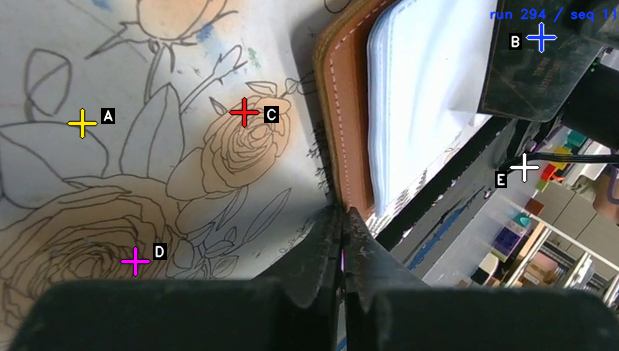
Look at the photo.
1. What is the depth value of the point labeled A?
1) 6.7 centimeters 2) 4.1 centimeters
1
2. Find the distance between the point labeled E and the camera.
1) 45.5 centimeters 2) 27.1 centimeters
1
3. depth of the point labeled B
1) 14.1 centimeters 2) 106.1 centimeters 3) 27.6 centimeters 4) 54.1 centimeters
1
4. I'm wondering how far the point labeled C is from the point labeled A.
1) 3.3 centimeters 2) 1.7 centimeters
1
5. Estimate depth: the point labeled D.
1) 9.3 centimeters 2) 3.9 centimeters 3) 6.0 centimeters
1
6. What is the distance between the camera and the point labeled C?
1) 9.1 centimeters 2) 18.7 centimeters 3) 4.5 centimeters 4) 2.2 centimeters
1
